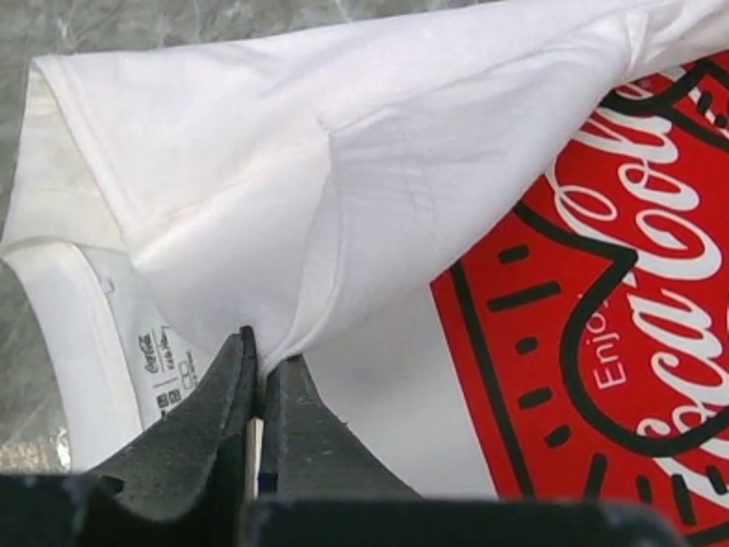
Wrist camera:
Prompt: How far does the camera sit from the spot at (x=316, y=0)?
1. 75.4 centimetres
2. 161.0 centimetres
3. 35.3 centimetres
4. 343.9 centimetres
Response: 3

Prompt: If I'm looking through this camera, how far away is the spot at (x=570, y=10)?
1. 31.2 centimetres
2. 10.8 centimetres
3. 18.4 centimetres
4. 6.4 centimetres
Response: 1

Prompt: Which has the larger depth value, the spot at (x=601, y=475) or the spot at (x=236, y=371)?
1. the spot at (x=601, y=475)
2. the spot at (x=236, y=371)
Response: 1

Prompt: What's the depth to the spot at (x=210, y=316)?
1. 3.7 centimetres
2. 13.9 centimetres
3. 27.0 centimetres
4. 7.1 centimetres
Response: 3

